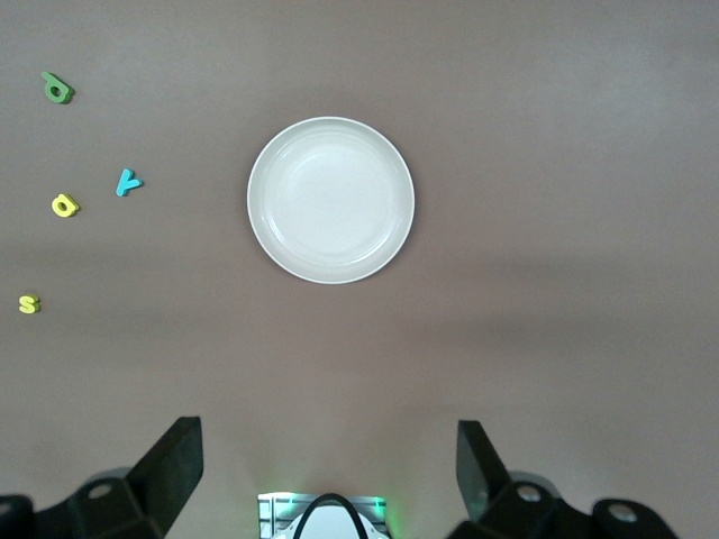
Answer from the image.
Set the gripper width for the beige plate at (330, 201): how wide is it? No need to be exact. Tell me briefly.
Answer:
The beige plate at (330, 201) is roughly 8 inches across.
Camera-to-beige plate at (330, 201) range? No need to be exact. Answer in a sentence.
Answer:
The scene depth at the beige plate at (330, 201) is 21 inches.
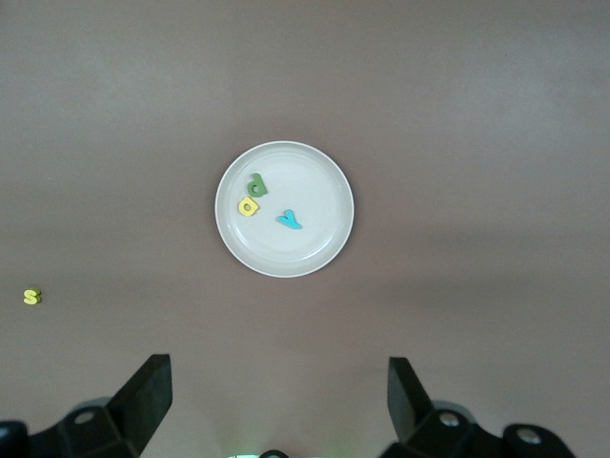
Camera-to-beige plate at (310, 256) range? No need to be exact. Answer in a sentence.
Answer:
The scene depth at the beige plate at (310, 256) is 22 inches.
